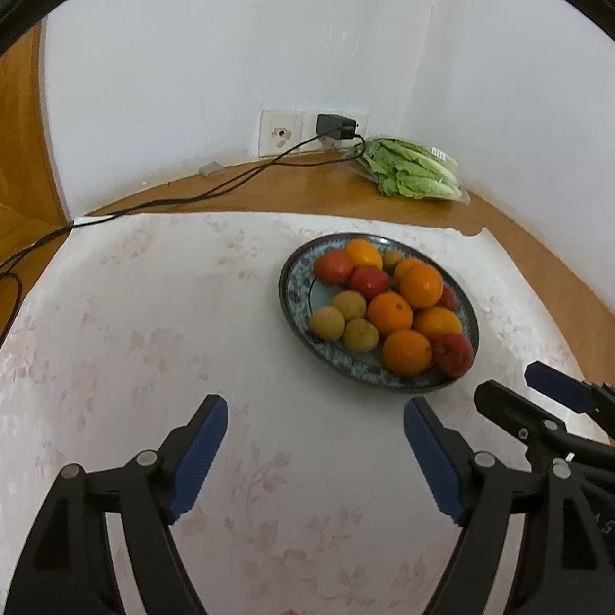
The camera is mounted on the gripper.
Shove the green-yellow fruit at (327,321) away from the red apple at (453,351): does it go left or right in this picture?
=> left
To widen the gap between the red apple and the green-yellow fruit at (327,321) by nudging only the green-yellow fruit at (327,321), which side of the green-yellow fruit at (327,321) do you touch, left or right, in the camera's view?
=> right
